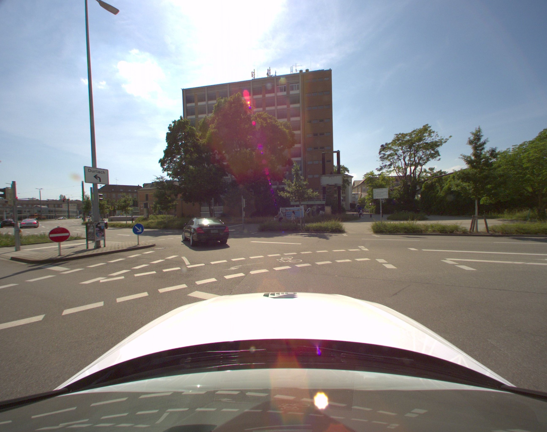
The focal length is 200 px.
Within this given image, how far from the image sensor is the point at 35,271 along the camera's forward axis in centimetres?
616

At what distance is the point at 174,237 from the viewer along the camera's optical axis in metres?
15.0

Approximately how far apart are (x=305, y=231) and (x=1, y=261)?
15985 mm

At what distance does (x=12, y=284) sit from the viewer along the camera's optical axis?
491 cm

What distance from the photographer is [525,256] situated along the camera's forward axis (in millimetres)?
6886

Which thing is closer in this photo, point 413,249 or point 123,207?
point 413,249

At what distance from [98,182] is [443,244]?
16829 millimetres

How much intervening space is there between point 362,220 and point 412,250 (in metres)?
18.2

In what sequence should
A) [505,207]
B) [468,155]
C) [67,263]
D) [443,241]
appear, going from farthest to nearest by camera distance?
1. [505,207]
2. [468,155]
3. [443,241]
4. [67,263]

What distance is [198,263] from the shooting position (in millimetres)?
6635

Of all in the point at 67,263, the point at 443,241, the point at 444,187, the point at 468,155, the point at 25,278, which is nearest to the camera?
the point at 25,278

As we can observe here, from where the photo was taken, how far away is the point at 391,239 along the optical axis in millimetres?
11704

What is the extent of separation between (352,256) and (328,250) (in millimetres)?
1345

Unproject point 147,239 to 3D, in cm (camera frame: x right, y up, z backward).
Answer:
(-886, -169, -1401)

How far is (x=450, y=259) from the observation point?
21.1ft

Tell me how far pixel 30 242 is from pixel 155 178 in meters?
14.8

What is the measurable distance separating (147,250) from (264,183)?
2150 centimetres

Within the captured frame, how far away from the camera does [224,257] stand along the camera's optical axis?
7584mm

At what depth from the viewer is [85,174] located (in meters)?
9.44

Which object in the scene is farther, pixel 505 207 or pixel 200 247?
pixel 505 207

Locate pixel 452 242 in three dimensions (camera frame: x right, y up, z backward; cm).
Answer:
(886, -137, -1038)

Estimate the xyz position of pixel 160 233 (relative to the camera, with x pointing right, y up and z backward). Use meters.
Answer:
(-11.11, -1.77, -19.53)

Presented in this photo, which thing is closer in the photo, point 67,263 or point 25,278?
point 25,278
